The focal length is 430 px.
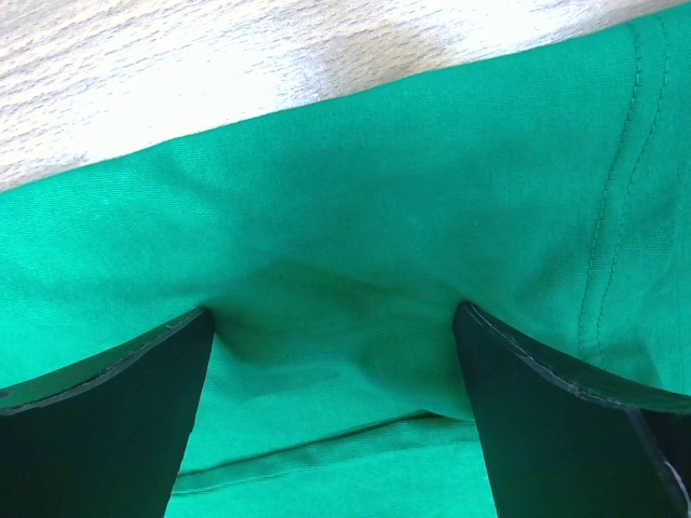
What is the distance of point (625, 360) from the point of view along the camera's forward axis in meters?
0.151

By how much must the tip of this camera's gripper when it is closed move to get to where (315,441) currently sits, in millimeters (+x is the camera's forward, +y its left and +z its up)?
(30, 8, -56)

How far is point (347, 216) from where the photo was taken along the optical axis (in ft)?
0.445

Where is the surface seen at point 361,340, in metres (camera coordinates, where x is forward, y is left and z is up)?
(0.154, -0.005, -0.028)

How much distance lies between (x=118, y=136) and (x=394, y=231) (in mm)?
97

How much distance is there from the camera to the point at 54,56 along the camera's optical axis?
13.3 centimetres

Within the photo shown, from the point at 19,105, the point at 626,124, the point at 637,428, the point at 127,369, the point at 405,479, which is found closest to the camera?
the point at 637,428

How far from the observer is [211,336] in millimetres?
147

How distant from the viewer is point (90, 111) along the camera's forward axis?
5.44 inches

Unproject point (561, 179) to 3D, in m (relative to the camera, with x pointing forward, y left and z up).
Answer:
(0.127, -0.064, 0.025)

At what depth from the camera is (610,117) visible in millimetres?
119

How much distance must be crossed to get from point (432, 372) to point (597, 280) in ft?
0.210

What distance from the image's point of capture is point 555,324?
0.149 metres

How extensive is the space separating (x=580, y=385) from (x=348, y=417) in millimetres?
111

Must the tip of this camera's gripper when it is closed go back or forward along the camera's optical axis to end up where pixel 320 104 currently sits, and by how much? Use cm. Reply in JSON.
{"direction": "back", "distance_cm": 2.1}

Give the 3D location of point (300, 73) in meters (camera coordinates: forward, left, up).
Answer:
(0.127, 0.014, 0.056)

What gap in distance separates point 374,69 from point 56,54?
100 millimetres

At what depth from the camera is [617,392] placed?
7.3 centimetres

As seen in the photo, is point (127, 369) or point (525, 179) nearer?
point (127, 369)

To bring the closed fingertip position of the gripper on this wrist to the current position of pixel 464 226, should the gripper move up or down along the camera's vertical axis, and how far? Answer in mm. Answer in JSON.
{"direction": "up", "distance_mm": 30}

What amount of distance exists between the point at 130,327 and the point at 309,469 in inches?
3.77

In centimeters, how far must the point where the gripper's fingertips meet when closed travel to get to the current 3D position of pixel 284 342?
2.2

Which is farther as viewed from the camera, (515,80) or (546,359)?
(515,80)

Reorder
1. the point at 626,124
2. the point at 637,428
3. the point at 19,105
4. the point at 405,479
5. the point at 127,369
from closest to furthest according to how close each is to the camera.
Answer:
the point at 637,428
the point at 127,369
the point at 626,124
the point at 19,105
the point at 405,479

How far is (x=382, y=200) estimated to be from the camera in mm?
132

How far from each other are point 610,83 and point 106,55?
0.148 metres

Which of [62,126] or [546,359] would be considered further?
[62,126]
